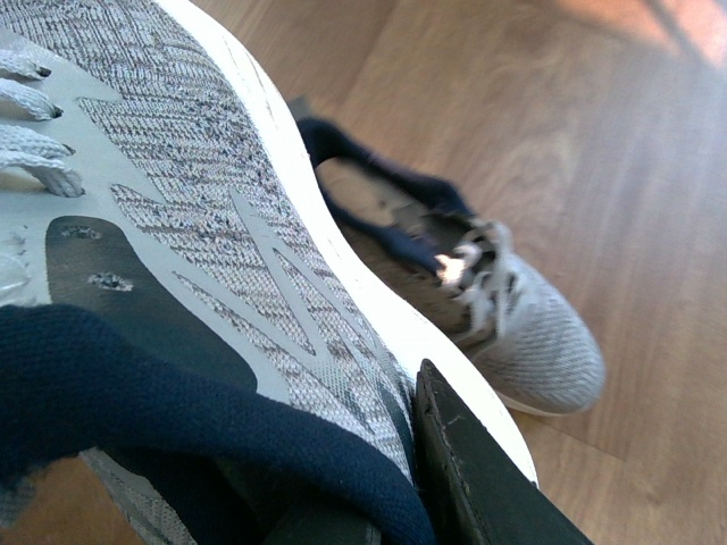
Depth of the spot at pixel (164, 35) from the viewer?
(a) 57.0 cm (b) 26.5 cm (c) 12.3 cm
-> c
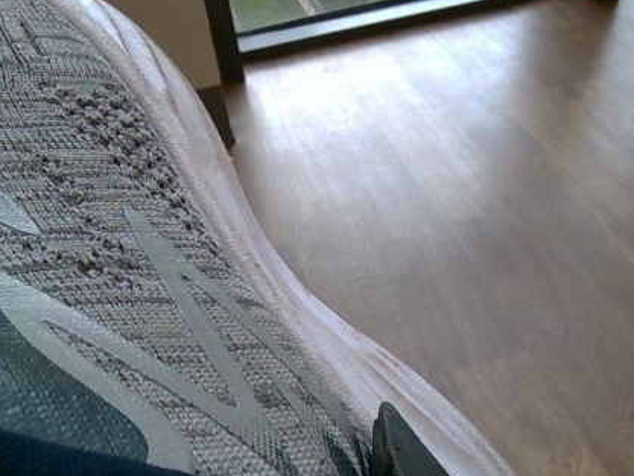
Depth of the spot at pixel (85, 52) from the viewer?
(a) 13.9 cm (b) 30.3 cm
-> a
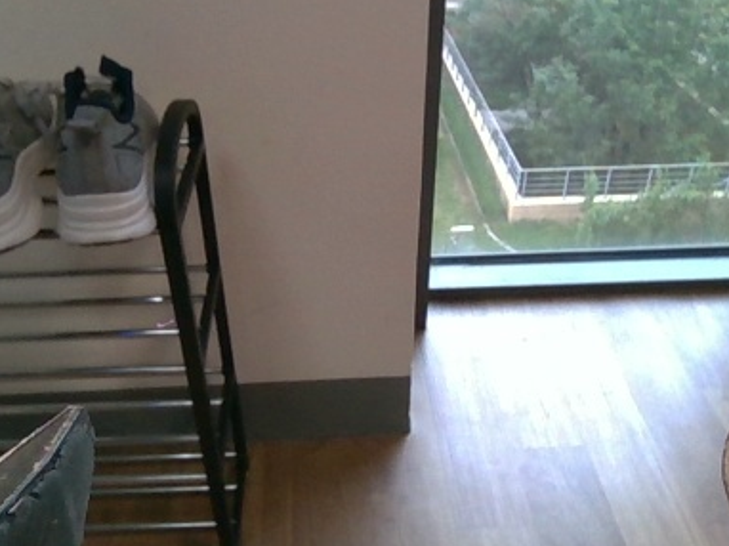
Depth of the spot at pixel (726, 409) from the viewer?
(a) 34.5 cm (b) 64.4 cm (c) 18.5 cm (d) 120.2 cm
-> d
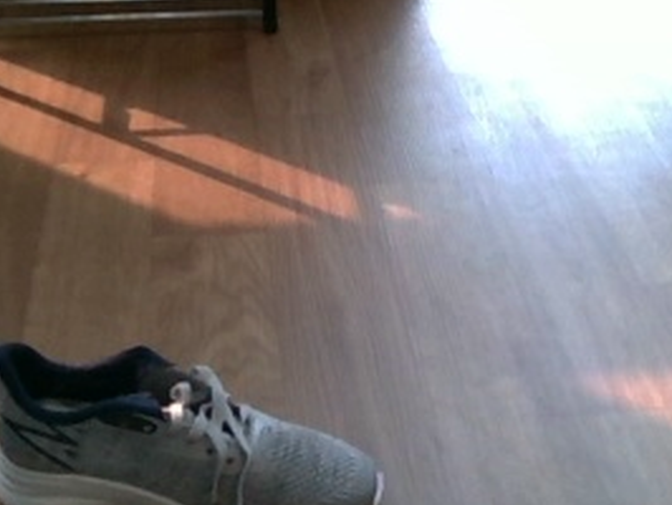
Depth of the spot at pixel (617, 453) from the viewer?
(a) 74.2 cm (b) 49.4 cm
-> a
